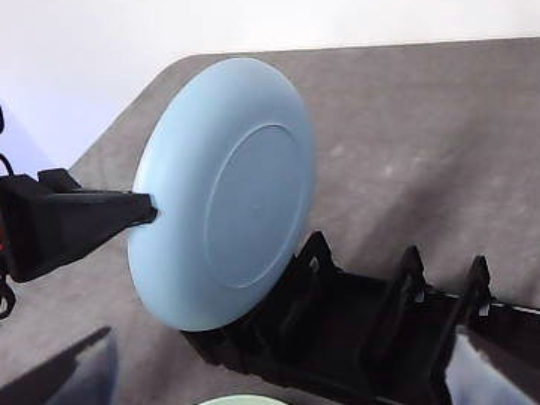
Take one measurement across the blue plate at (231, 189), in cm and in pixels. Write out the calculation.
True size ≈ 18.8 cm
Opposite edges: (187, 331), (255, 60)
Size in the image = √((255 - 187)² + (331 - 60)²) = 279 px
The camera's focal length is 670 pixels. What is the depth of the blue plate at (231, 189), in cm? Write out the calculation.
Distance from the camera = focal length · true size / size in the image = 670 · 18.8 / 279 = 45.1 cm
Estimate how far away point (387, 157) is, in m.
0.722
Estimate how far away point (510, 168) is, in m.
0.638
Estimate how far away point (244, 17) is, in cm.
98.0
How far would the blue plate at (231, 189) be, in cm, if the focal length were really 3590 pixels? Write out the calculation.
Distance from the camera = focal length · true size / size in the image = 3590 · 18.8 / 279 = 241.9 cm
